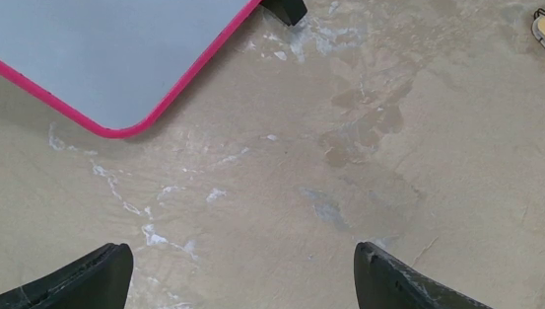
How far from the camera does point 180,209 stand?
10.64 inches

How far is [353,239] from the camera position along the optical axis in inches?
10.87

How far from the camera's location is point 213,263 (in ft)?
0.89

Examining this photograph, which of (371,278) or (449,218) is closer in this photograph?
(371,278)

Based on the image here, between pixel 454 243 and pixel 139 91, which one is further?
pixel 454 243

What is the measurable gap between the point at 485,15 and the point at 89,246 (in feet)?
0.98

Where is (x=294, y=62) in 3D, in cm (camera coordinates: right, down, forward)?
(1.4, -5.8, 27.7)

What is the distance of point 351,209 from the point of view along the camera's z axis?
276mm

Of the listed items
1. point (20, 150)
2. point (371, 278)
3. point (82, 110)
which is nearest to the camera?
point (371, 278)

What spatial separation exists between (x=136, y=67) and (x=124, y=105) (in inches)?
0.87

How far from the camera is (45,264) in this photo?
265 millimetres

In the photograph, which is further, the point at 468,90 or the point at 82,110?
the point at 468,90

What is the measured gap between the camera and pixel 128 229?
26.8cm

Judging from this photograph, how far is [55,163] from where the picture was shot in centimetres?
26.7

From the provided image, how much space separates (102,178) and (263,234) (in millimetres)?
109

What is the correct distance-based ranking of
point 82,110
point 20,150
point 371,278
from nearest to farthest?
point 371,278 < point 82,110 < point 20,150

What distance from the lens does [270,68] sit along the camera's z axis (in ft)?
0.91

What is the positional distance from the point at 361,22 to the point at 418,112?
0.226 ft

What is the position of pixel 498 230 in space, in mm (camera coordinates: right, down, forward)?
(150, 51, 281)

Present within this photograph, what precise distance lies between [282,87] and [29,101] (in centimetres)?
16.2

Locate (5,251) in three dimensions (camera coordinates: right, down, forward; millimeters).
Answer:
(-172, 62, 264)

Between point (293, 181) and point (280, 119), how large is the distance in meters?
0.04

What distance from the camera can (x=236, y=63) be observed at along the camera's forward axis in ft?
0.90
